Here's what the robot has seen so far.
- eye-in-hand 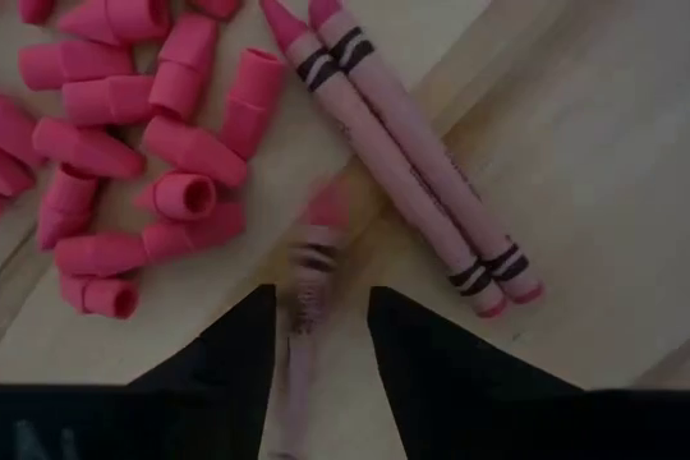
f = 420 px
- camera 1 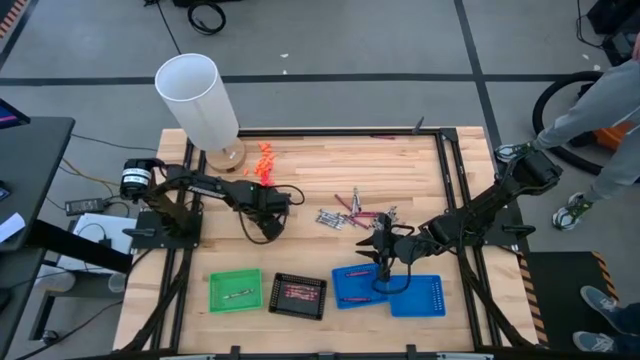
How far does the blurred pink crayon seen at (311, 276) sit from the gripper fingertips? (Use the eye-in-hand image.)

Something like 1.1 cm.

